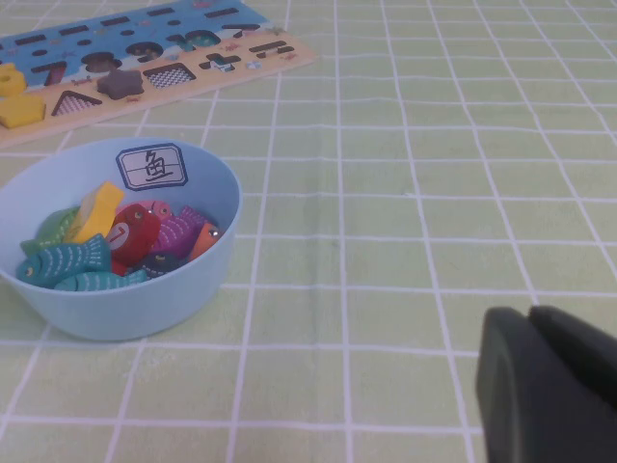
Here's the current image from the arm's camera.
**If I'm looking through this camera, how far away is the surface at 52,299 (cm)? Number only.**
23.7

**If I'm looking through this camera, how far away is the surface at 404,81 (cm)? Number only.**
46.6

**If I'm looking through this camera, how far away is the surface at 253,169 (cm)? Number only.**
38.0

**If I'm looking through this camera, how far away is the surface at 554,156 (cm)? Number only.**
38.4

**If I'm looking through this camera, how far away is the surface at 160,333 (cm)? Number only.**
27.7

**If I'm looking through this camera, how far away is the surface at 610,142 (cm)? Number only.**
39.5

